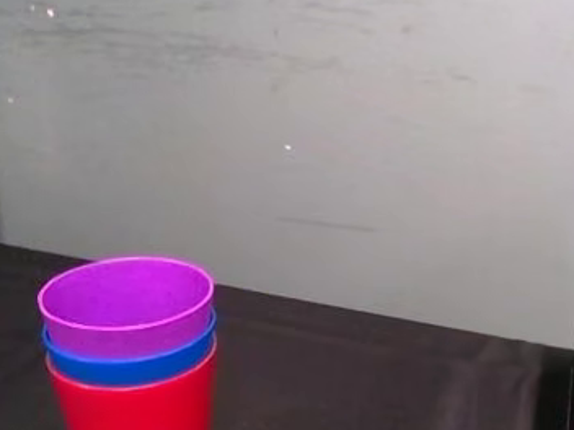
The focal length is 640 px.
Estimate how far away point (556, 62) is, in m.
0.63
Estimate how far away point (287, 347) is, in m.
0.41
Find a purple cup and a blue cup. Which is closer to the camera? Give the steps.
Purple cup: at (142, 305), depth ≈ 27.3 cm
Blue cup: at (142, 370), depth ≈ 22.0 cm
Compare the depths: 22.0 < 27.3
Answer: blue cup
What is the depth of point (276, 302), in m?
0.47
